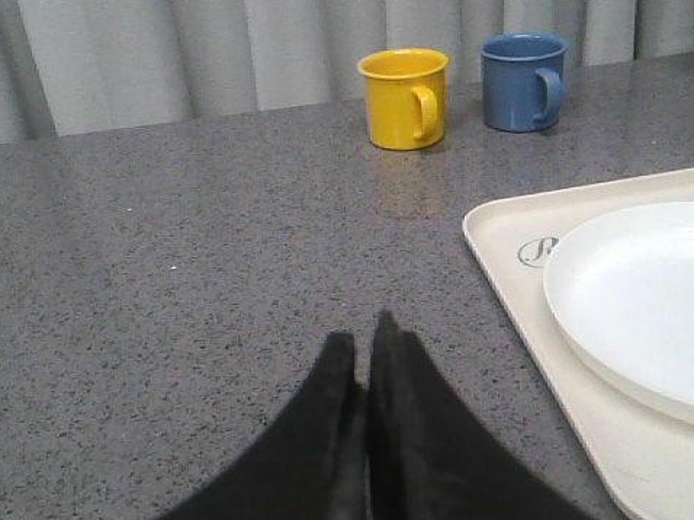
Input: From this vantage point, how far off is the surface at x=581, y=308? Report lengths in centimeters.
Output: Roughly 38.7 centimeters.
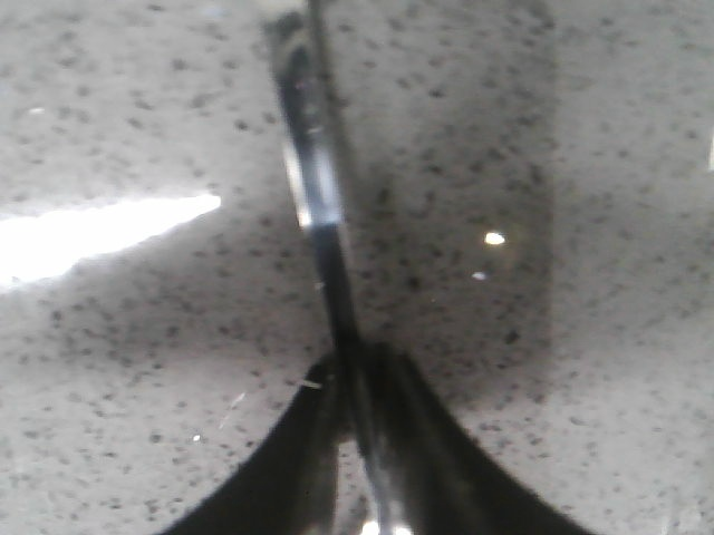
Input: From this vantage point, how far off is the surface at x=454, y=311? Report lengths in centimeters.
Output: Roughly 12.2 centimeters.
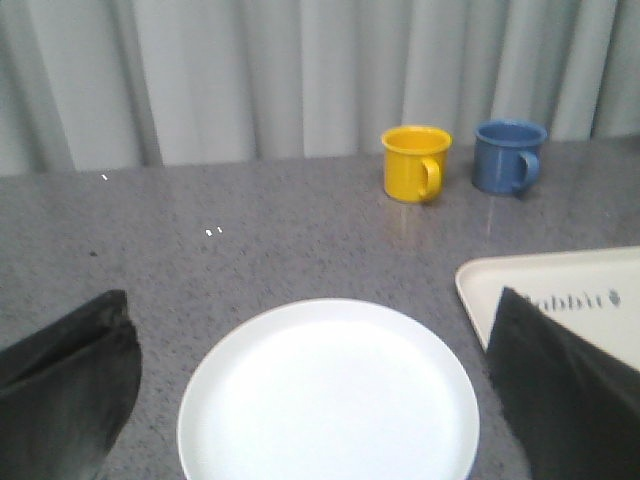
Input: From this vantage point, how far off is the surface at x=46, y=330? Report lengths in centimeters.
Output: Roughly 7.5 centimeters.
